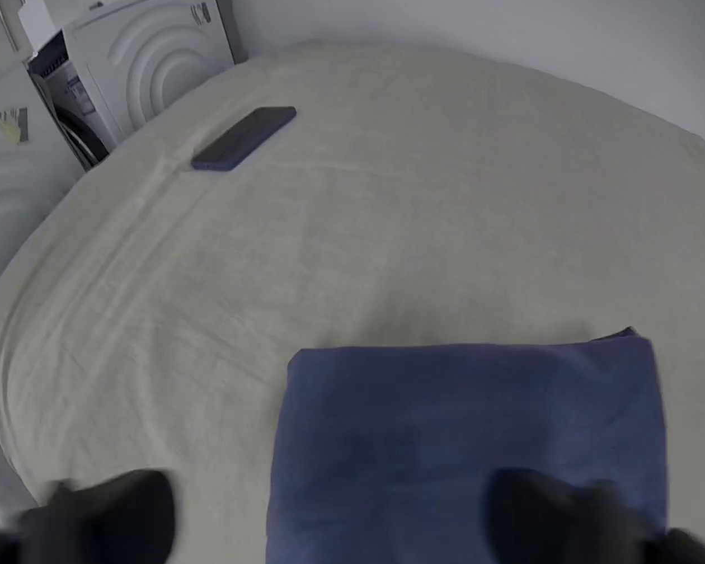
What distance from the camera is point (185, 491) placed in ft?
0.497

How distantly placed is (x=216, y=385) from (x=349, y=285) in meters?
0.121

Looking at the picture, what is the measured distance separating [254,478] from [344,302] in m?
0.135

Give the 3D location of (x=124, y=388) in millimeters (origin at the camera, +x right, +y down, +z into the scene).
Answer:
(-179, 79, 196)

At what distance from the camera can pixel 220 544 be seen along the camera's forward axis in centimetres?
13.1

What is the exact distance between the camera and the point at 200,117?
507 millimetres

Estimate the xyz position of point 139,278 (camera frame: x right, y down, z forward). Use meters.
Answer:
(-0.208, -0.009, 0.266)

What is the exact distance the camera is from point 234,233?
28.8cm

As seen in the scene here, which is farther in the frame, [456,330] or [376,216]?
[376,216]

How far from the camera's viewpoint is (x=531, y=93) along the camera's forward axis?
1.619 feet

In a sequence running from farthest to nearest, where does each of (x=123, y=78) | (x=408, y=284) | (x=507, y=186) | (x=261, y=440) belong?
(x=123, y=78) → (x=507, y=186) → (x=408, y=284) → (x=261, y=440)

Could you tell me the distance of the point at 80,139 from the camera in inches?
22.21

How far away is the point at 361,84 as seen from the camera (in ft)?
1.645

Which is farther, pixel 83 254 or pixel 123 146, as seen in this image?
pixel 123 146

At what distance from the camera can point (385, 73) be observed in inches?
21.46

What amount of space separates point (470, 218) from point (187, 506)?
31.4 centimetres

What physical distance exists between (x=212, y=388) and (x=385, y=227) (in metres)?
0.188

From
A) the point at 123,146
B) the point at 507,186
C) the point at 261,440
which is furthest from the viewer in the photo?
the point at 123,146

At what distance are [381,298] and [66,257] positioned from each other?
0.416m

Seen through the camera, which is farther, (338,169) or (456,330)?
(338,169)

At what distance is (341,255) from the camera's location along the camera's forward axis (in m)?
0.257

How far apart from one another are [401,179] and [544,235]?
0.147 m

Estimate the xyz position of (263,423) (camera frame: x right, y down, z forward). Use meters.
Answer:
(-0.056, 0.088, 0.180)
